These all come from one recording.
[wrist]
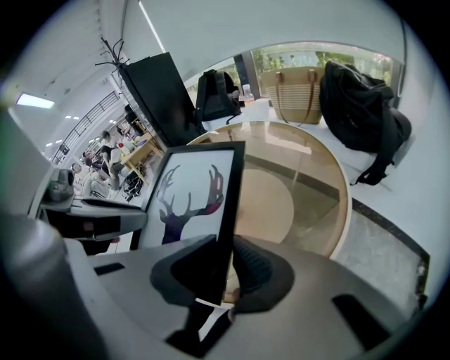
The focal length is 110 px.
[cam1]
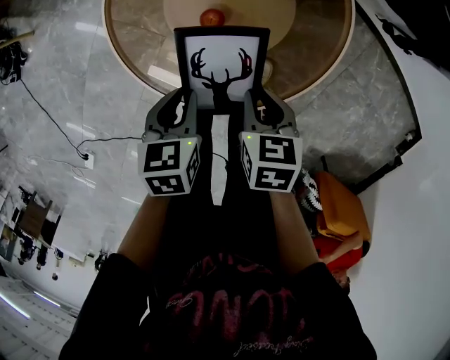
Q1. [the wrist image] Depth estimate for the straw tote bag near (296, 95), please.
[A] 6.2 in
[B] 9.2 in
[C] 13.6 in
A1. C

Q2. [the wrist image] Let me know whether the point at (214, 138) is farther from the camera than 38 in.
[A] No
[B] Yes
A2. A

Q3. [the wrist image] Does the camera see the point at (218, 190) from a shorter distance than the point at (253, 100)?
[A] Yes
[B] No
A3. A

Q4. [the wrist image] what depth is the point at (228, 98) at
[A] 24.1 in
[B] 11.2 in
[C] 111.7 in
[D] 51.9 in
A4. A

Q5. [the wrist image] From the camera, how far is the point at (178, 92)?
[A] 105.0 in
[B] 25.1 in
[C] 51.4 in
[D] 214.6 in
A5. B

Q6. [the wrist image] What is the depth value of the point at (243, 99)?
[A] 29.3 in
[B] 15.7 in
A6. A

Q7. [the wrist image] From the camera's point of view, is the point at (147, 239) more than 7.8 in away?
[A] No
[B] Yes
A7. A

